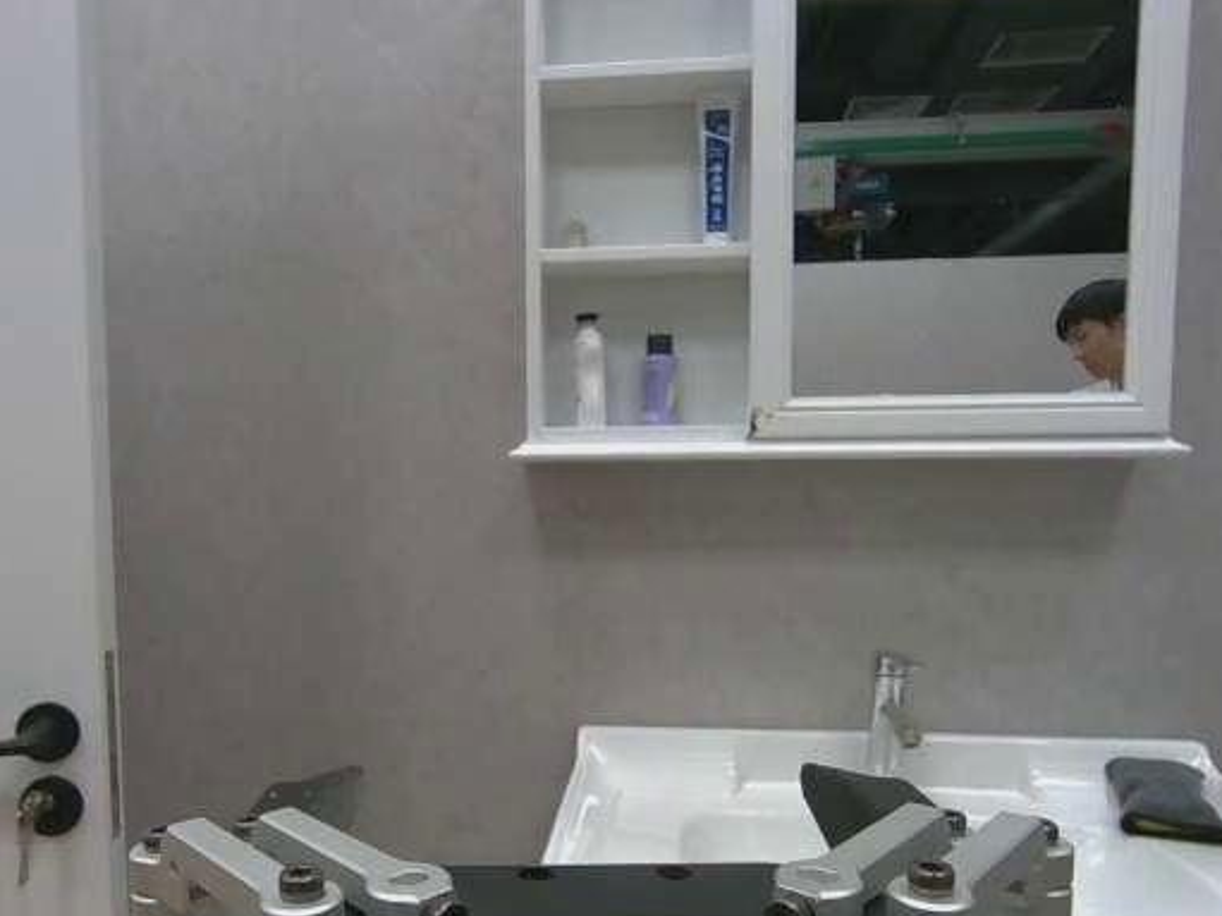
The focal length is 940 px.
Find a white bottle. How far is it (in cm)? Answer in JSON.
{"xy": [587, 340], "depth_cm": 121.2}
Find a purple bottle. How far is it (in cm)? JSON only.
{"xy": [661, 369], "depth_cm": 121.8}
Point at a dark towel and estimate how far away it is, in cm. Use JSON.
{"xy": [1161, 800], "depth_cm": 108.1}
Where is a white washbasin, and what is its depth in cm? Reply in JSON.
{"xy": [656, 795], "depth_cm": 123.0}
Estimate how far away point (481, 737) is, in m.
1.352
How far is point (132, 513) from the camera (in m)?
1.401
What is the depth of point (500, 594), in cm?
133.0
